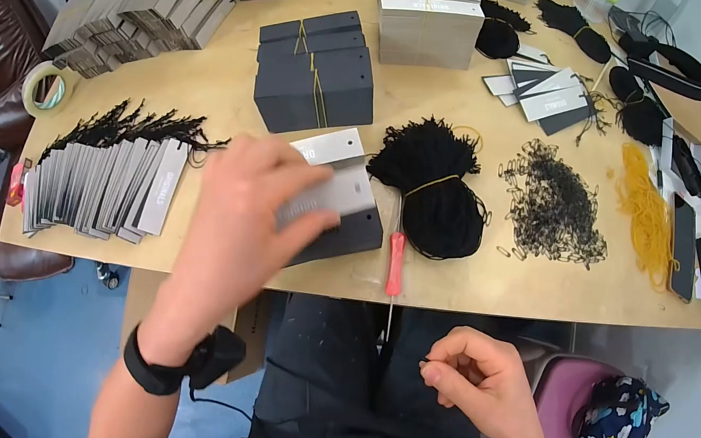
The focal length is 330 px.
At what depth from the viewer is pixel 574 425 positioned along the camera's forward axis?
18.04 inches

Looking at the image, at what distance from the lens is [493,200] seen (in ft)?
1.160

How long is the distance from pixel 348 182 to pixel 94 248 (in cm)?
37.3

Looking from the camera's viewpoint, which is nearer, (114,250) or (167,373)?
(167,373)

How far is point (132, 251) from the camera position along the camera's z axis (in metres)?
0.354

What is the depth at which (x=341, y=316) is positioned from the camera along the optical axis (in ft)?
1.662

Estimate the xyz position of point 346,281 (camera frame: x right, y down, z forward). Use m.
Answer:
(-0.004, 0.064, 0.330)

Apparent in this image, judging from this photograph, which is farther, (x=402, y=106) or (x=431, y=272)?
(x=402, y=106)

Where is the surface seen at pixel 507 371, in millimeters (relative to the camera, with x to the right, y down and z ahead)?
(123, 112, 212)

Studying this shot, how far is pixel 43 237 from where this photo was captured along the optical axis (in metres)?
0.362

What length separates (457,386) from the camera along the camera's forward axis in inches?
8.59

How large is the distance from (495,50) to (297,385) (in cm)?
58.9

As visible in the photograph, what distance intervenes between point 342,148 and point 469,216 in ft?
0.464

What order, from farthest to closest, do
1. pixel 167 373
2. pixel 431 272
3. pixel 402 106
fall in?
pixel 402 106 → pixel 431 272 → pixel 167 373

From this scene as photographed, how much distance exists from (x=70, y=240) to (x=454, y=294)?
0.532 meters

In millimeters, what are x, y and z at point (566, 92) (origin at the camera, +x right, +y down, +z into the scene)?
(316, -198, 382)

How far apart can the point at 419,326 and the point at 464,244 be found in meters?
0.260

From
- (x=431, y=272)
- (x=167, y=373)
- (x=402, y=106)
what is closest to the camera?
(x=167, y=373)

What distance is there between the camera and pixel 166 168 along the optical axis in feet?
1.200

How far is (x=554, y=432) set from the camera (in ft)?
1.590

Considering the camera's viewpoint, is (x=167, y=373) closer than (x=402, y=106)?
Yes

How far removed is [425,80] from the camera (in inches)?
16.22

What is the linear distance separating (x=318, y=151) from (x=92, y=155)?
0.360 meters
